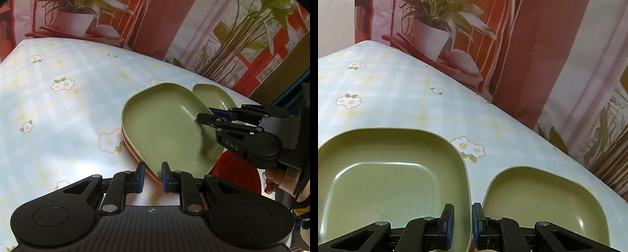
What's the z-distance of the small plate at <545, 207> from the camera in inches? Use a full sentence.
The small plate at <545, 207> sits 8.8in from the camera.

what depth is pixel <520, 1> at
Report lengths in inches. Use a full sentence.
The depth at pixel <520, 1> is 13.3in.

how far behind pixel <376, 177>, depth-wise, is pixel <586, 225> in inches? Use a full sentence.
The range offset of pixel <586, 225> beyond pixel <376, 177> is 1.5in.

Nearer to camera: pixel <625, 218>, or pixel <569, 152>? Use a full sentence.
Pixel <625, 218> and pixel <569, 152> differ in depth, and the closer of them is pixel <625, 218>.

